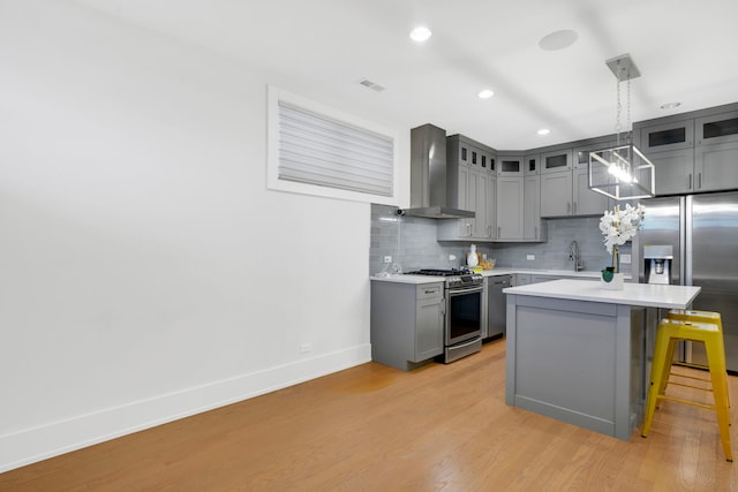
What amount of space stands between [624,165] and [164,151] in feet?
11.1

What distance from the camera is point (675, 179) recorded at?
4008 mm

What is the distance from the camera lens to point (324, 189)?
3625mm

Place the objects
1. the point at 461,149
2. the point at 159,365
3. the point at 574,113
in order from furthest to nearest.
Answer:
the point at 461,149 → the point at 574,113 → the point at 159,365

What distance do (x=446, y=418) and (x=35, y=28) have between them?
3.61 m

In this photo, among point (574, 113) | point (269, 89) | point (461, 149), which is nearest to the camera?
point (269, 89)

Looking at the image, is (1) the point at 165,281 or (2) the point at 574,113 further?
(2) the point at 574,113

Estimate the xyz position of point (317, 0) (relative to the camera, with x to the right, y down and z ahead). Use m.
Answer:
(-0.31, -1.50, 2.23)

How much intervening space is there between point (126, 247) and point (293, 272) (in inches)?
52.8

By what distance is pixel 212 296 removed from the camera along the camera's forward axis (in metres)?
2.86

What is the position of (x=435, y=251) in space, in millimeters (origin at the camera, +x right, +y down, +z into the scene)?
(898, 78, 4957)

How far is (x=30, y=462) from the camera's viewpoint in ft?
6.86

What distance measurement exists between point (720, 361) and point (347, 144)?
11.1 feet

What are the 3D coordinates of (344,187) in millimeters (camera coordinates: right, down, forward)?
(-259, -615, 3824)

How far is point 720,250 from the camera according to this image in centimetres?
368

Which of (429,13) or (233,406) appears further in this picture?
(233,406)

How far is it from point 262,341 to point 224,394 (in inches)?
19.4

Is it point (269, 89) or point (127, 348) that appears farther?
point (269, 89)

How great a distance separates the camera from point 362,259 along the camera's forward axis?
13.1ft

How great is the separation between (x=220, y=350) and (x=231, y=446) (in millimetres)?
808

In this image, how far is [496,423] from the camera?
2.58 metres

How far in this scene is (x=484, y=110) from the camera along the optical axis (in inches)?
155

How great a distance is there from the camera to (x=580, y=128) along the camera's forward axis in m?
4.55
